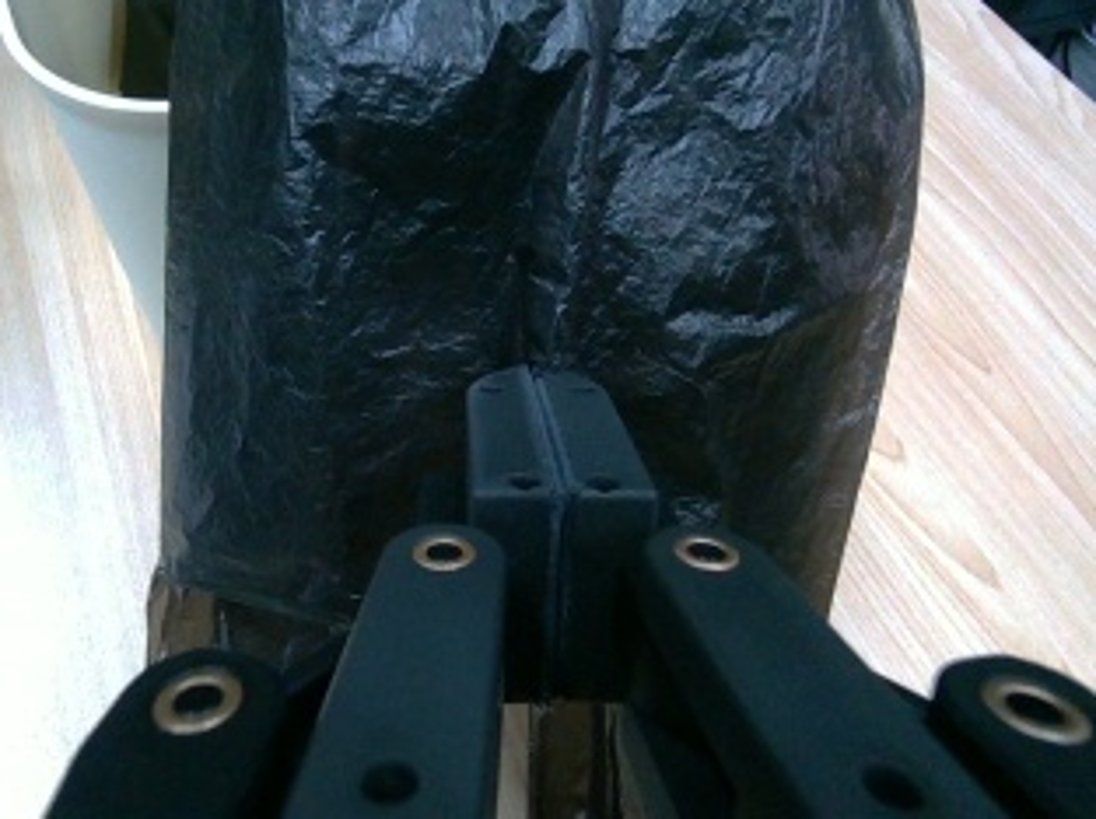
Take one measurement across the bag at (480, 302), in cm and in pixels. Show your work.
Real span ≈ 11.6 cm
Edges: (169, 302), (898, 302)
Apparent span = 898 − 169 = 729 px
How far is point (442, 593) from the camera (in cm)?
6.6
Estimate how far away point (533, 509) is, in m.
0.077
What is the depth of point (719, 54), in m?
0.107
